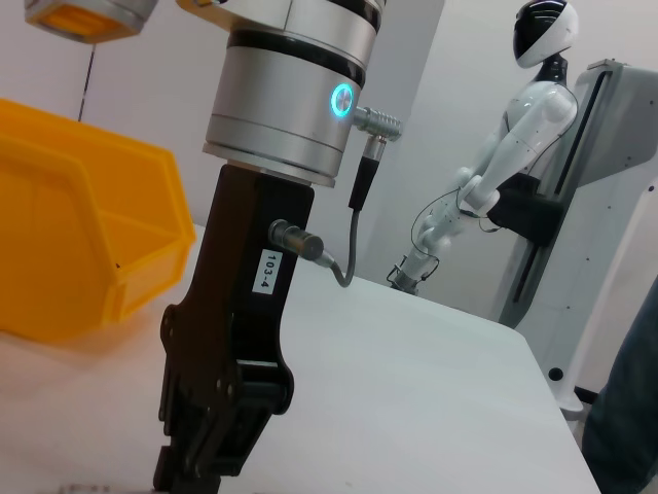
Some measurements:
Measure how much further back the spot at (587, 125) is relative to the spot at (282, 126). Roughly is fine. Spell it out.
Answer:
One hundred sixty-four centimetres
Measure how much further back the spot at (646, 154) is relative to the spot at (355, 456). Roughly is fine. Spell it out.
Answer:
One hundred forty-three centimetres
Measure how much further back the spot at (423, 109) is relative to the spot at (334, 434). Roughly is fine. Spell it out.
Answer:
One hundred ninety-nine centimetres
